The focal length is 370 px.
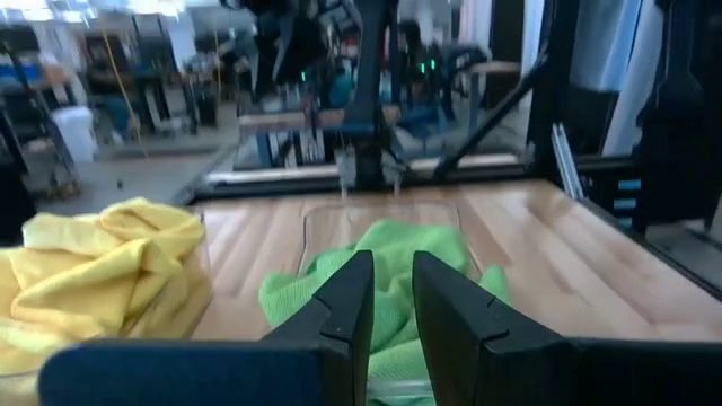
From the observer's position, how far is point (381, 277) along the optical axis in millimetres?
274

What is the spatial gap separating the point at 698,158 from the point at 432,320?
3.077 ft

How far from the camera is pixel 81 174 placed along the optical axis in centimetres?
352.0

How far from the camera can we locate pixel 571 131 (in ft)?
2.289

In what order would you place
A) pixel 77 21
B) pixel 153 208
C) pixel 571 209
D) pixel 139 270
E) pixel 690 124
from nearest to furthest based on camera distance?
pixel 139 270, pixel 153 208, pixel 571 209, pixel 690 124, pixel 77 21

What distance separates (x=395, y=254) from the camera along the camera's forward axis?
333 mm

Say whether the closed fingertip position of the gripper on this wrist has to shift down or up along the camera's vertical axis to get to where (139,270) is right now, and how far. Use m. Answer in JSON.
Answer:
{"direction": "down", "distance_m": 0.036}

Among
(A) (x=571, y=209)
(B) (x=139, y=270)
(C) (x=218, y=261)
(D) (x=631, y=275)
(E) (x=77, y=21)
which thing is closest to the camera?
(B) (x=139, y=270)

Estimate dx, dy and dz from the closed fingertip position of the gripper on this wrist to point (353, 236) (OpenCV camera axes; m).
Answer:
(-0.026, 0.028, 0.468)

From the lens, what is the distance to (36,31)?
349.8 centimetres

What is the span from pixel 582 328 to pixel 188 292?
1.356ft

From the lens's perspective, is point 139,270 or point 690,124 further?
point 690,124

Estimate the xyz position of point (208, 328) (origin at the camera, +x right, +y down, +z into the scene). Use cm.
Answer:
(-17.2, 13.5, 40.1)

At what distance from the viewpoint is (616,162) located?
74.8 cm

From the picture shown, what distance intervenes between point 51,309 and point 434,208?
1.748ft

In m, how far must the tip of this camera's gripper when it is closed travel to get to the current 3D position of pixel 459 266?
0.217

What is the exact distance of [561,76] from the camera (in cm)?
66.2

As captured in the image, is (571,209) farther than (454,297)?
Yes

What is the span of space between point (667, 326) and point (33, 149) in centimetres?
478.0

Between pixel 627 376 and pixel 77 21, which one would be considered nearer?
pixel 627 376

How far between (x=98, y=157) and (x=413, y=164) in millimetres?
4430

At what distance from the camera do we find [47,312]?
25.5 cm

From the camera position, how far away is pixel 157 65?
13.598 ft

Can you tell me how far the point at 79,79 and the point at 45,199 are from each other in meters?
1.704

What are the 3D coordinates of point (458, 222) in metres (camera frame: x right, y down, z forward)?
(0.155, 0.026, 0.596)

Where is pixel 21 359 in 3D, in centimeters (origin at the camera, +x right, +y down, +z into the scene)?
(-21.8, 9.8, 23.2)

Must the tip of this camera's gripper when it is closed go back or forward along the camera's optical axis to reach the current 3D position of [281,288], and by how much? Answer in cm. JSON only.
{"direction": "forward", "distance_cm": 17.2}
